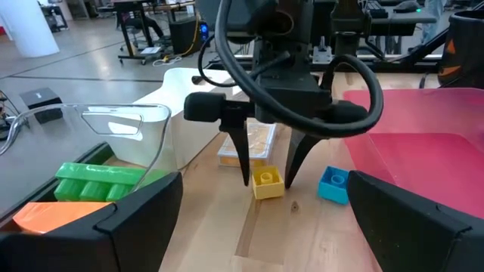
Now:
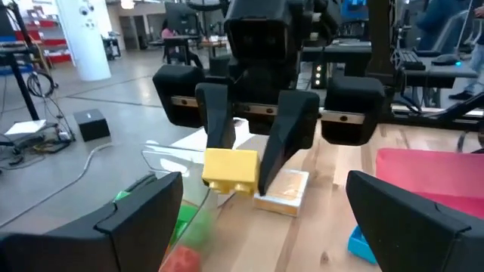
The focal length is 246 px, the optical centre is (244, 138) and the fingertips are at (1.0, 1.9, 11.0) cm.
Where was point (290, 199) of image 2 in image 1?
[257, 152]
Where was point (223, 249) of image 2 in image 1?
[189, 211]
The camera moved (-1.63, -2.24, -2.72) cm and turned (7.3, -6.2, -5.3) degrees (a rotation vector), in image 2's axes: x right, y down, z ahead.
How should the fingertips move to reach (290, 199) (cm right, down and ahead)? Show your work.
In image 1: (257, 152)
Lens distortion: small
With the camera's turn undone = (257, 152) rotated by (-7.3, 6.2, 5.3) degrees = (282, 187)
Disparity in y = 187 - 199 = -12 px
Pixels from centre = 187 - 138 = 49 px
Depth = (focal length * move down - pixels from centre * move ahead) / disparity = (246 * (-2.24) - 49 * (-2.72)) / (-12) = (-551.04 - (-133.28)) / (-12) = -417.76 / (-12) = 34.8 cm
Right of the camera ≈ 6.6 cm
Down from the camera ≈ 8.8 cm
Offset = (right, down, depth) - fingertips = (6.6, 8.8, 34.8) - (1.0, 1.9, 11.0) = (5.6, 6.9, 23.8) cm
Is that point where the fingertips would close? no
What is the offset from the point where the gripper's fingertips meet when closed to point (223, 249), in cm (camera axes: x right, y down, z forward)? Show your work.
In image 1: (189, 211)
Lens distortion: small
With the camera's turn undone = (189, 211) rotated by (-7.3, 6.2, 5.3) degrees = (206, 240)
Disparity in x = 206 - 223 = -17 px
Pixels from centre = 206 - 244 = -38 px
Depth = (focal length * move right - pixels from centre * move ahead) / disparity = (246 * (-1.63) - (-38) * (-2.72)) / (-17) = (-400.98 - 103.36) / (-17) = -504.34 / (-17) = 29.7 cm
Right of the camera = (x - centre x) * depth / focal length = (223 - 244) * 29.7 / 246 = -2.5 cm
Down from the camera = (y - centre y) * depth / focal length = (249 - 138) * 29.7 / 246 = 13.4 cm
Offset = (right, down, depth) - fingertips = (-2.5, 13.4, 29.7) - (1.0, 1.9, 11.0) = (-3.5, 11.5, 18.7) cm
Is that point where the fingertips would close? no
